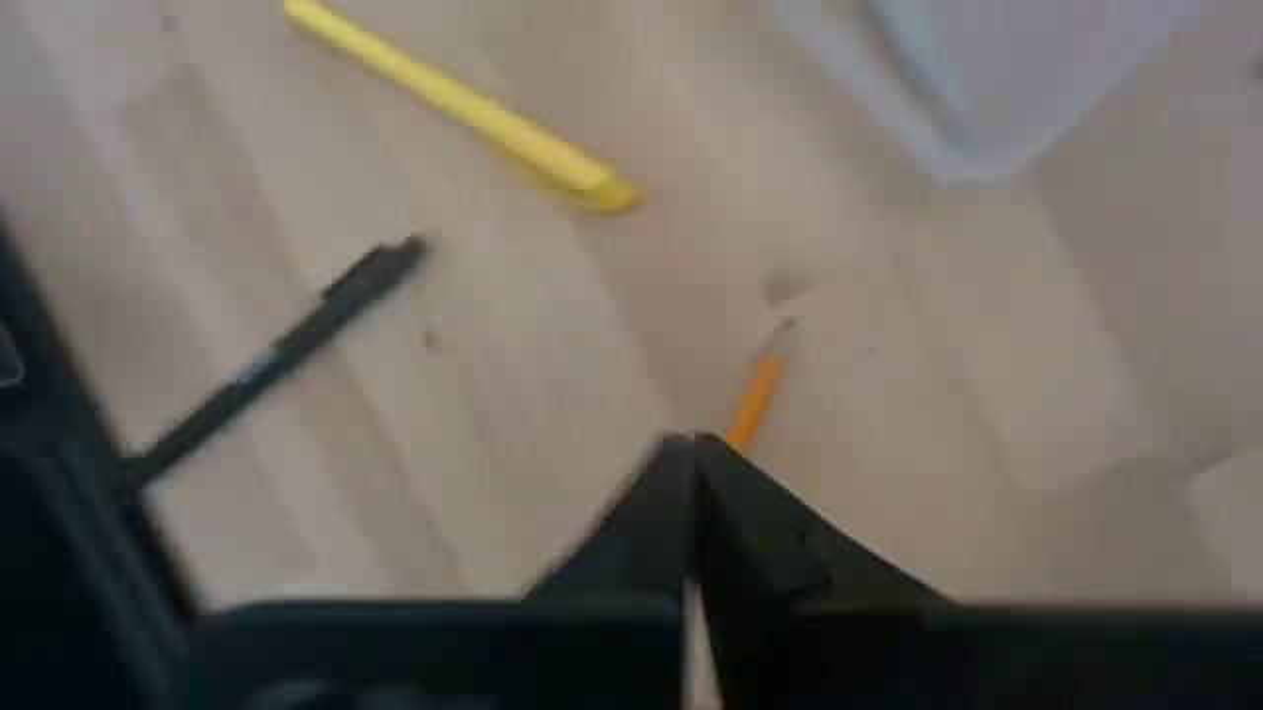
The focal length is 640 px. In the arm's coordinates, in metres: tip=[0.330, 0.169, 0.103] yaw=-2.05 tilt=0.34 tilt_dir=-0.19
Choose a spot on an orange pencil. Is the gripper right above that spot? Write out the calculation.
Orange pencil: pixel (764, 375)
Going straight down, the gripper lands at: (693, 398)
Error right in the picture ≈ 0.024 m
Error up in the picture ≈ 0.008 m
Picture right, in the arm's axes = (cos(yaw), sin(yaw)) = (cos(-2.05), sin(-2.05)) = (-0.461, -0.887)
Picture up, in the arm's axes = (-sin(yaw), cos(yaw)) = (0.887, -0.461)
Move = error right * picture right + error up * picture up = 0.024 * (-0.461, -0.887) + 0.008 * (0.887, -0.461) = (-0.004, -0.025) m
Target = tip + move = (0.330, 0.169) + (-0.004, -0.025) = (0.326, 0.144) m
Distance to move = sqrt((-0.004)^2 + (-0.025)^2) = 0.025 m
Lined up (within 0.02 m)? 0.025 >= 0.02, so no
